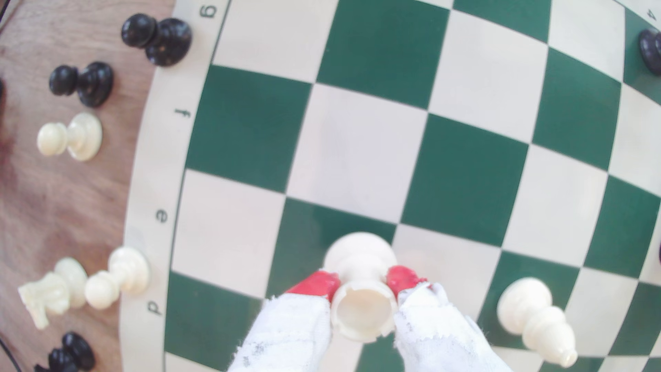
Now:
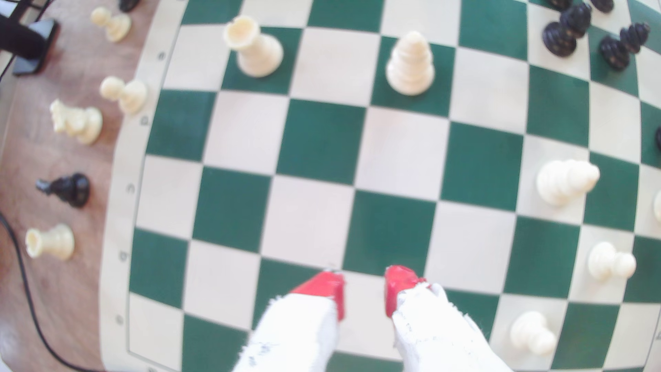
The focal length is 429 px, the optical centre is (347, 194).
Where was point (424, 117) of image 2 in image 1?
[522, 354]
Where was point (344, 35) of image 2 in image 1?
[454, 247]
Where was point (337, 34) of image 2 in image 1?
[445, 244]
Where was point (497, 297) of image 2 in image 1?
out of view
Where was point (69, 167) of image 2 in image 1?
[58, 318]
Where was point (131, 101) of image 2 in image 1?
[131, 289]
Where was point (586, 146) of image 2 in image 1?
[646, 356]
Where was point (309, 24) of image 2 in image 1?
[406, 220]
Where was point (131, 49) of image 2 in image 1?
[110, 184]
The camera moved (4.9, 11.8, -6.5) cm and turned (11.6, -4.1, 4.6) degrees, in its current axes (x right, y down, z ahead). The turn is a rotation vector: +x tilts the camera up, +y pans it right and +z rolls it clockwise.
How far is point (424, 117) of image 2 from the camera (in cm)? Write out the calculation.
Match in image 1: (522, 354)
Lens distortion: too large to triangulate
Estimated depth ≈ 18.7 cm
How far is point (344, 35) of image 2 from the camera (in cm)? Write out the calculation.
Match in image 1: (454, 247)
Lens distortion: too large to triangulate
Estimated depth ≈ 19.3 cm
